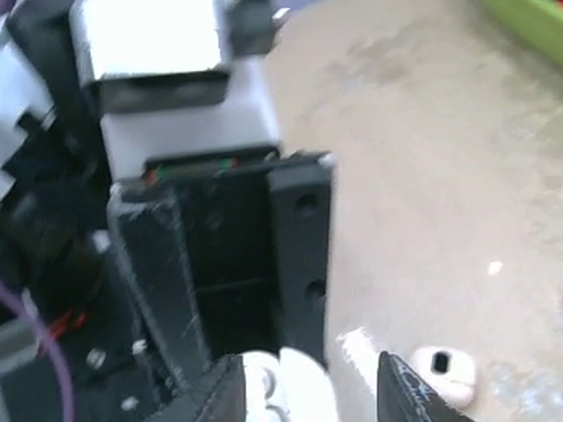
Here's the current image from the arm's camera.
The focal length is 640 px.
(1) Find the distance between the point at <164, 102> and the camera. [cm] A rough figure will do. Tell me briefly.
Solution: Maybe 21 cm.
(2) Distance from camera: which is greater, the point at <86, 411> or the point at <366, 41>? Tell me briefly.
Solution: Farther: the point at <366, 41>
(3) What is the distance between the point at <164, 102> and the point at <86, 411>, measured point to point, in cm? A rough figure will do. Answer in a sentence.
Solution: That's roughly 36 cm.
(4) what depth is the point at <287, 128> at
[cm] A rough figure will do. Tell me briefly.
Solution: About 67 cm from the camera.
